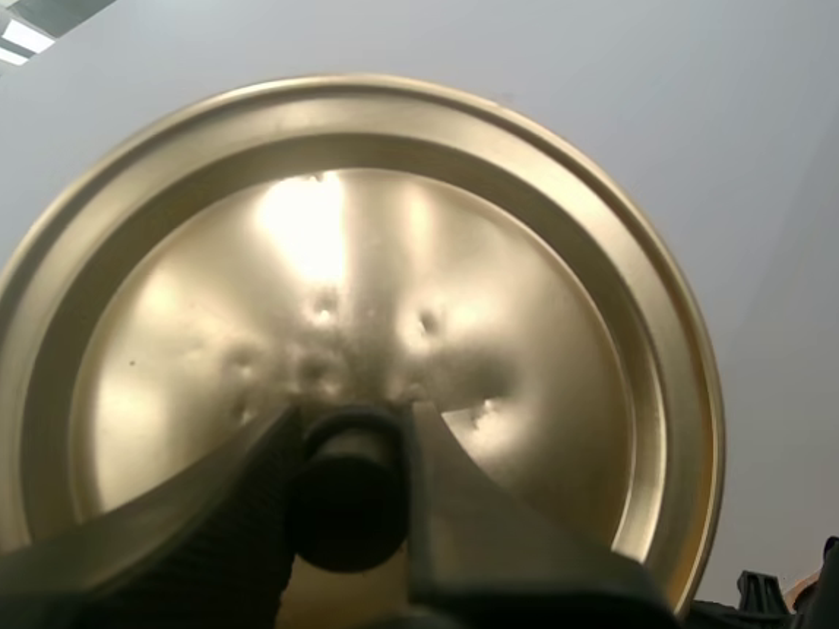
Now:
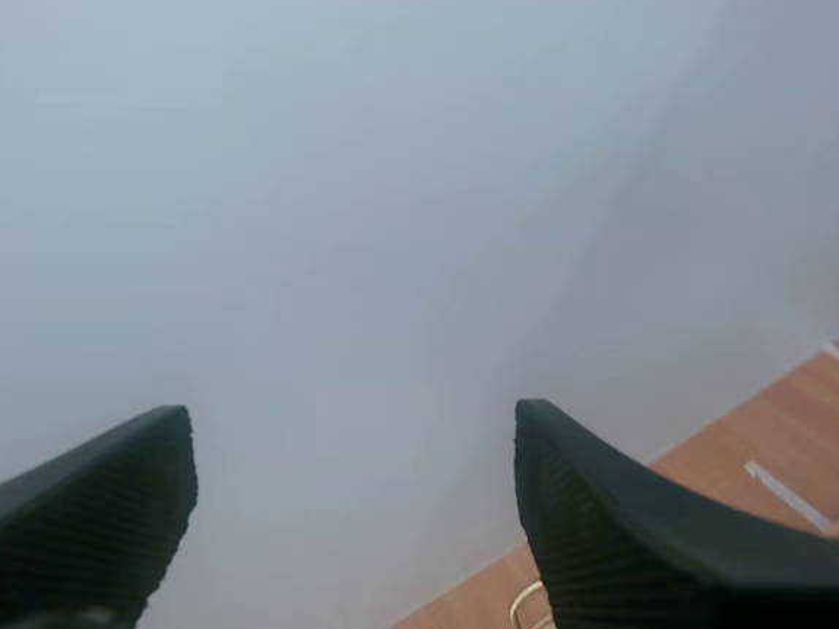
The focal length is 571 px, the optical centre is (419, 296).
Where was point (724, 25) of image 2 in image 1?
[799, 210]
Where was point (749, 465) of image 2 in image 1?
out of view
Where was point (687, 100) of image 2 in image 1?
[777, 270]
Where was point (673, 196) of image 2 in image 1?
[778, 346]
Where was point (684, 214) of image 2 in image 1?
[792, 359]
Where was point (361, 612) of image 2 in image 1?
out of view
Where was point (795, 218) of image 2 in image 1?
out of view
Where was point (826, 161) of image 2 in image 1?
out of view
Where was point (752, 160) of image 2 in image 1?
out of view
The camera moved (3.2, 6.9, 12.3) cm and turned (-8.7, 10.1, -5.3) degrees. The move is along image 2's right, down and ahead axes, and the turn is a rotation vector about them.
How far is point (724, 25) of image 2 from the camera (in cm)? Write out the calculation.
Match in image 1: (799, 210)
Lens distortion: small
Corrected for the turn = (799, 210) rotated by (8.7, -10.1, 5.3) degrees = (686, 160)
Disparity in y = 160 - 25 = 135 px
Pixels from centre = 160 - 296 = -136 px
Depth = (focal length * move down - pixels from centre * move ahead) / disparity = (571 * 6.9 - (-136) * 12.3) / 135 = (3939.9 - (-1672.8)) / 135 = 5612.7 / 135 = 41.6 cm
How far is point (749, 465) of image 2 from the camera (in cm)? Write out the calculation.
Match in image 1: out of view, so can't triangulate
Depth: about 53.7 cm
